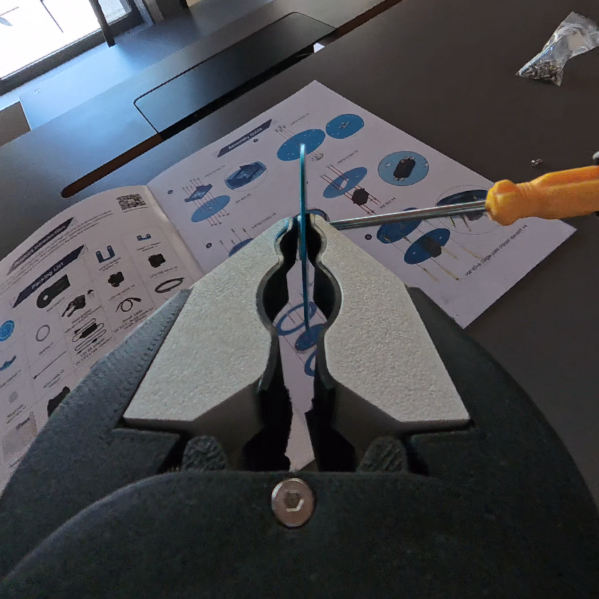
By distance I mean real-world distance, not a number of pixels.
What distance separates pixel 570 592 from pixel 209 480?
1.85 inches

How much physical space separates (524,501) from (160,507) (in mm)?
53

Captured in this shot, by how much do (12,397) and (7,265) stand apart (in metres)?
0.126

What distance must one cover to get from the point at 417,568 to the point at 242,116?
39.3 centimetres

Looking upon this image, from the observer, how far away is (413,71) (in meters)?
0.334

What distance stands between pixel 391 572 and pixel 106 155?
1.450 ft

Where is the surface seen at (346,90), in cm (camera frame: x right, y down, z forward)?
(4.9, -21.9, 34.3)

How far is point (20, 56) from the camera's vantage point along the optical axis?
248.3 centimetres

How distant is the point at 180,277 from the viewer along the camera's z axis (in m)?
0.268

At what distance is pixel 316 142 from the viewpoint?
316 millimetres

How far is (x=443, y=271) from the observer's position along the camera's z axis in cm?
23.4

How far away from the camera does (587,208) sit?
0.120 m

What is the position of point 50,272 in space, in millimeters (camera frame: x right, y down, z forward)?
(-198, -25, 288)

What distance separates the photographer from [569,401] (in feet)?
0.621

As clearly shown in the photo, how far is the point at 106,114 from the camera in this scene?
420 millimetres

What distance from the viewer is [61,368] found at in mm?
248

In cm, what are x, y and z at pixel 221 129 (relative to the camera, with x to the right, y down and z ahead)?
(-8.1, -18.1, 35.5)
